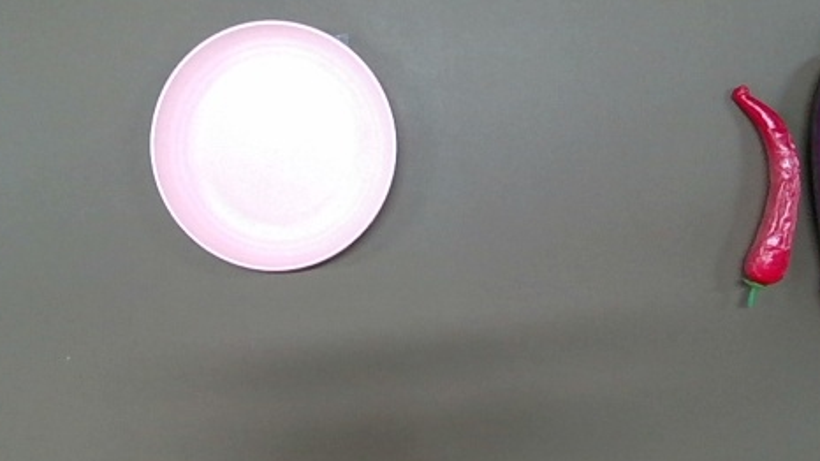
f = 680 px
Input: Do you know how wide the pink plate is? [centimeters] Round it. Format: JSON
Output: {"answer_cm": 20}
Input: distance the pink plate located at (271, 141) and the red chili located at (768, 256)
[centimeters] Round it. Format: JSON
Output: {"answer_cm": 41}
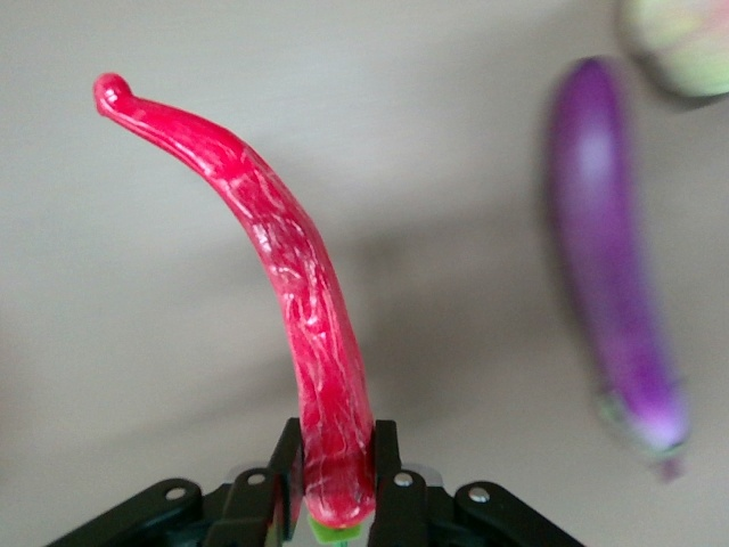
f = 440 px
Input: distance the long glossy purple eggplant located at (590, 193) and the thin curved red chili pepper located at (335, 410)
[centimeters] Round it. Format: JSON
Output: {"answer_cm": 17}
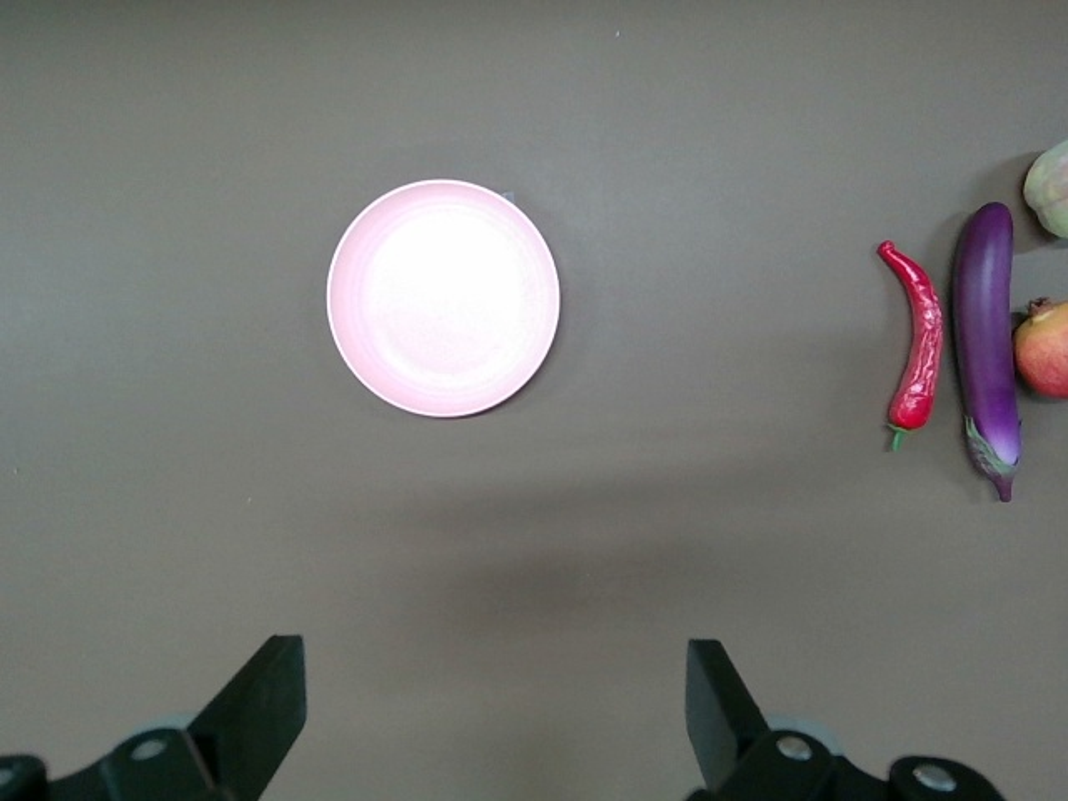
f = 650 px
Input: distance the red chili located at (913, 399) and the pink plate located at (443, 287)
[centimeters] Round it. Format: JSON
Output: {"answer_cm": 41}
